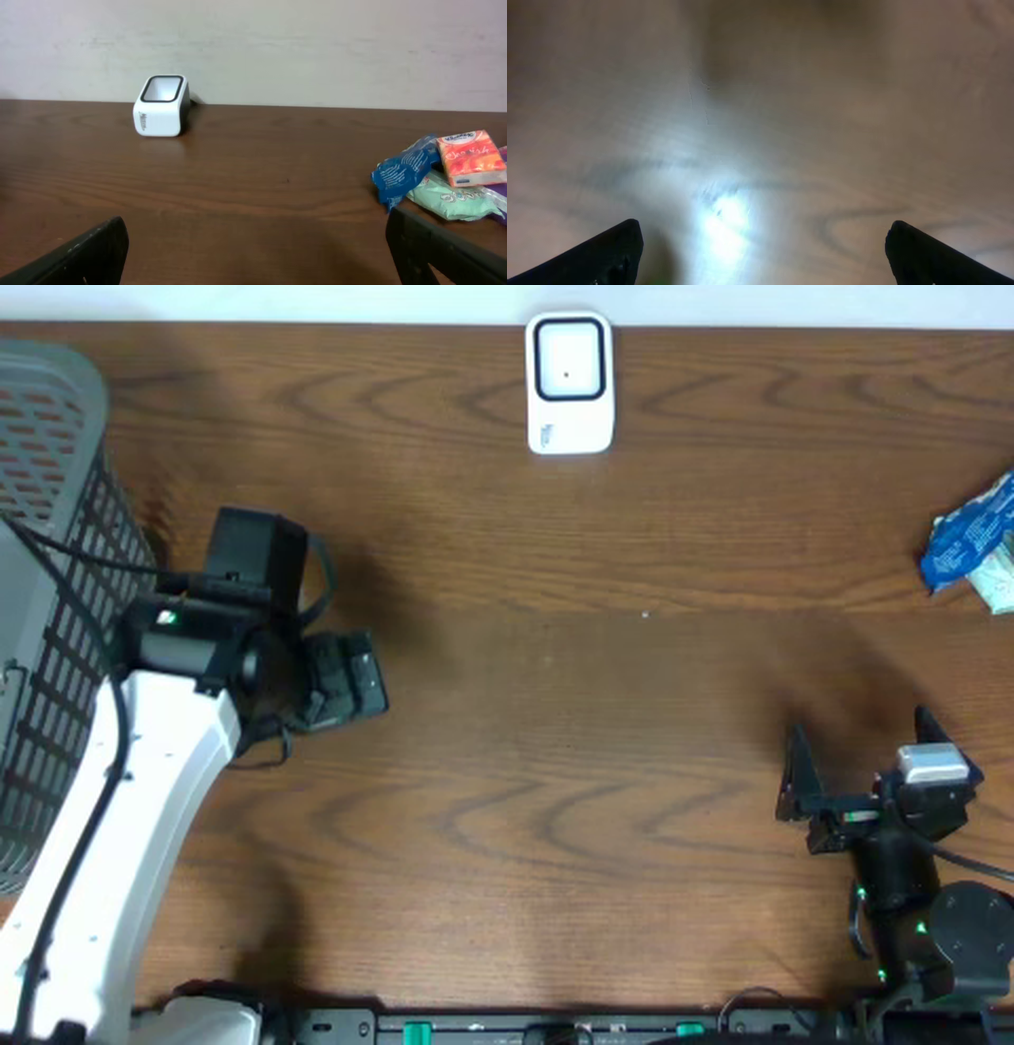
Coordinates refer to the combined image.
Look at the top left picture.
Prompt: Check whether the green packet at x=455, y=197 sits less than 20 in away from the jaw tips. Write 1 for yes and 0 for no.
Response: 1

Prompt: What distance lies between the blue packet at x=404, y=178 and the tips of the gripper? A rough figure will do.
Response: 11 in.

Prompt: If the hand keeps moving straight where it points, how far until the fingertips are level with the white scanner at x=161, y=106? A rough figure will do.
Response: 14 in.

Prompt: What distance lies between the orange packet at x=471, y=157 and the tips of the gripper? A rough figure will do.
Response: 14 in.

Prompt: How far should you strafe to line up with the white scanner at x=161, y=106? A rough figure will do.
Response: 6 in to the left.

